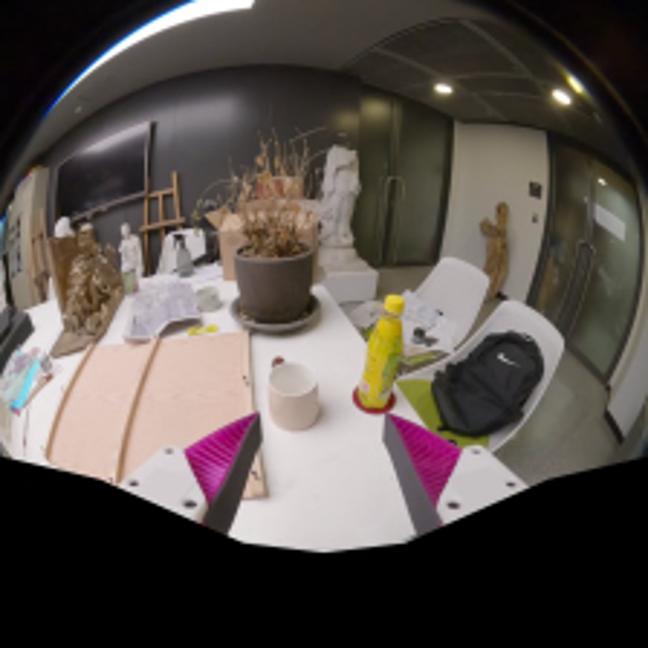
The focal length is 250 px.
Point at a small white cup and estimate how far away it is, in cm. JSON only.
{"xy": [293, 400], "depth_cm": 38.7}
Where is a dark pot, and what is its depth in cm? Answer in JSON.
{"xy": [273, 290], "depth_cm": 63.2}
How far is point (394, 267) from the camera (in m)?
3.728
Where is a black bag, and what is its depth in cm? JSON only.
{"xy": [484, 391], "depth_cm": 73.3}
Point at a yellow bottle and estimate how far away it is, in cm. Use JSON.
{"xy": [386, 342], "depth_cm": 39.4}
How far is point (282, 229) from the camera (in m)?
0.623
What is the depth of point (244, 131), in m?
1.941
